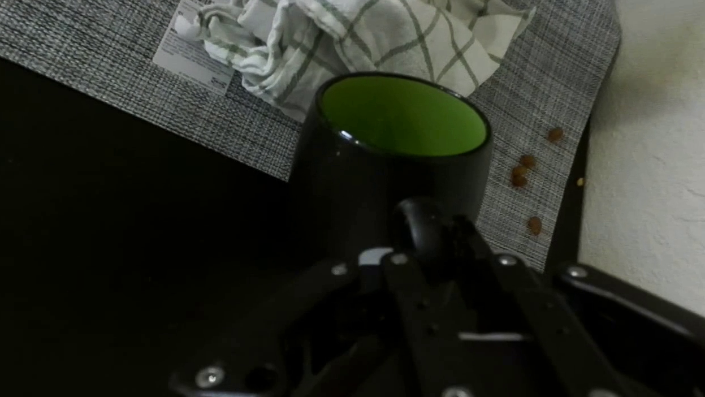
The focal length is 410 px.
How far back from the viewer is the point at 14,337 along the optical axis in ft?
0.718

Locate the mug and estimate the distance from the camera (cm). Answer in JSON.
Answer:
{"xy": [349, 192], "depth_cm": 17.4}

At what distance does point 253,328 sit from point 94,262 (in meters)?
0.188

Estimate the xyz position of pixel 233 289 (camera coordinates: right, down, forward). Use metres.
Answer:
(-0.078, 0.059, 0.269)

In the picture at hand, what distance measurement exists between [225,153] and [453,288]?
7.00 inches

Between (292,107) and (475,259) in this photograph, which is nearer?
(475,259)

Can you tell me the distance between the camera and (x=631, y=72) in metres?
0.412

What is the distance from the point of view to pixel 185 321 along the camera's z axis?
0.256m

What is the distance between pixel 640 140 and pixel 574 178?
6.5 centimetres

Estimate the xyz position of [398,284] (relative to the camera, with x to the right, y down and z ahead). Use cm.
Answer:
(1.2, 2.3, 10.9)

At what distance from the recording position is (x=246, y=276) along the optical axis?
0.273 meters

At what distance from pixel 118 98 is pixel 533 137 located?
13.54 inches

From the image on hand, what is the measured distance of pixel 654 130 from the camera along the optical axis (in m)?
0.384

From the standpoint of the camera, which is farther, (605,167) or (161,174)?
(605,167)

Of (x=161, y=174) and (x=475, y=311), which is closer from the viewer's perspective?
(x=475, y=311)

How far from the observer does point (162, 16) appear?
0.250 metres

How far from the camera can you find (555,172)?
1.335ft

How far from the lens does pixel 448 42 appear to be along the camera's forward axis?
11.28 inches
